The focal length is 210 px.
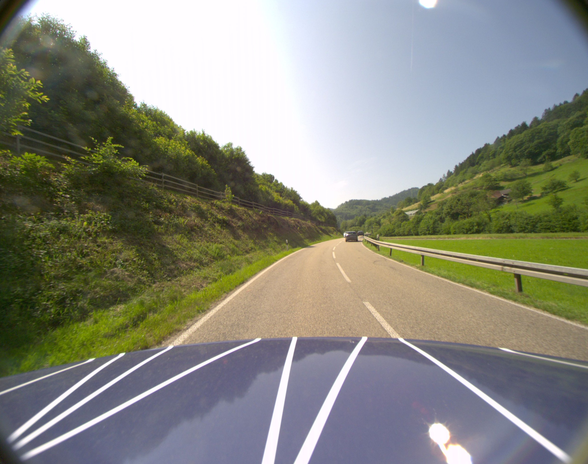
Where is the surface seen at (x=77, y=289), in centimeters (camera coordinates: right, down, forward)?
(-422, 108, 401)

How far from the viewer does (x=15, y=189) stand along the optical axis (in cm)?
513

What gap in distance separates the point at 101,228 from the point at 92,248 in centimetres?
102

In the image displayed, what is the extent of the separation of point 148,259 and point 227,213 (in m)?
10.4

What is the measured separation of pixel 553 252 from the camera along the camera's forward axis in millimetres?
25572

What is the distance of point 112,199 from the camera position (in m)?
7.26

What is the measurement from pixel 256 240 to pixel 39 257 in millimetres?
11715

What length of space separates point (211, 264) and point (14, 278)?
4.87 meters

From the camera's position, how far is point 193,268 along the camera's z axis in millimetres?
7181

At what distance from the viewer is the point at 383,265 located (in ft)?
34.2

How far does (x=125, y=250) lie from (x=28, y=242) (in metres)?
1.70

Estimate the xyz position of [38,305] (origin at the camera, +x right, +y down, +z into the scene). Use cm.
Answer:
(-429, 119, 345)

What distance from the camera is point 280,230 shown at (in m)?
22.5

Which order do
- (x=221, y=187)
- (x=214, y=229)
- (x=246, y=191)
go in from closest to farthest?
1. (x=214, y=229)
2. (x=221, y=187)
3. (x=246, y=191)

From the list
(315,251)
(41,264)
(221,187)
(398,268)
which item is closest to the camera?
(41,264)

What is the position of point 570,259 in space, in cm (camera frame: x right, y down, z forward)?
(2810, 260, 2104)

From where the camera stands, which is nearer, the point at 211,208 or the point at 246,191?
the point at 211,208

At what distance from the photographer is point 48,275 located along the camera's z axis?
395cm

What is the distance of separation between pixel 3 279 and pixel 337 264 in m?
10.4

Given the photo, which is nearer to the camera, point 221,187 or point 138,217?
point 138,217

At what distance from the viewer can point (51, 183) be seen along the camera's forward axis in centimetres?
587

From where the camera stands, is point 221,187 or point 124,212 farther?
point 221,187

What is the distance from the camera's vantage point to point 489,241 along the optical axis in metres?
42.7
